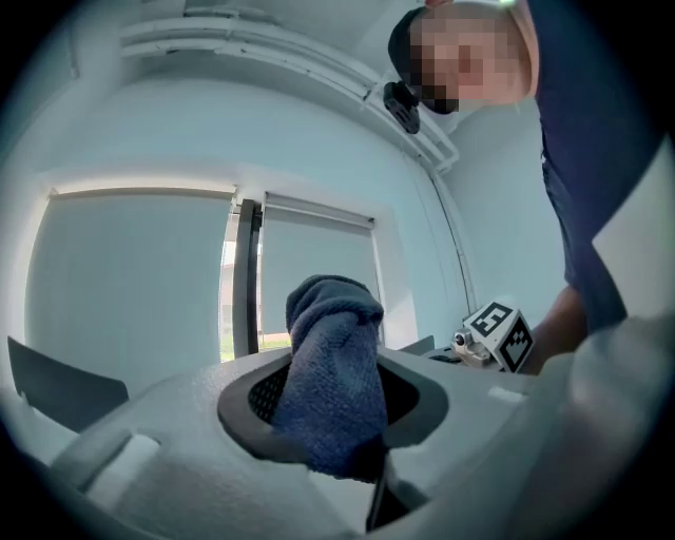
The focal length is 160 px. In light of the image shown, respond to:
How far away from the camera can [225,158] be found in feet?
1.675

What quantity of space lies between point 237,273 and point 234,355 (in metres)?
0.353

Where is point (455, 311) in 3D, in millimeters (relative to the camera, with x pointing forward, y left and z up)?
(1129, -991, -357)

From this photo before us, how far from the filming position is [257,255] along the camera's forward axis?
711mm

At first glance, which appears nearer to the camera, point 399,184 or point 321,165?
point 321,165

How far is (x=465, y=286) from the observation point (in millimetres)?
1401

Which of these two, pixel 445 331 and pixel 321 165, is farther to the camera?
pixel 445 331

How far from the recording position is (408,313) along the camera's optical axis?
81.7cm

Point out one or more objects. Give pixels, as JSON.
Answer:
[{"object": "cloth", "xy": [332, 369]}]

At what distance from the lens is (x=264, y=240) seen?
0.697m

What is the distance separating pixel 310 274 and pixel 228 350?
50.0 cm

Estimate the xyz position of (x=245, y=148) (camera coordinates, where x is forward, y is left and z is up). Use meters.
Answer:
(0.566, 0.417, 0.555)

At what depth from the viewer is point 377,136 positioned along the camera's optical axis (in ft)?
4.181

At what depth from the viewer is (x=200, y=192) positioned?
545 millimetres

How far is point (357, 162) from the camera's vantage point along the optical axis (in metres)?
0.937

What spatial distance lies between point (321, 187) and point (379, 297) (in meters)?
0.722

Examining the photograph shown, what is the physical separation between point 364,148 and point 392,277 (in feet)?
3.327

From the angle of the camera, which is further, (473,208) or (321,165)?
(473,208)
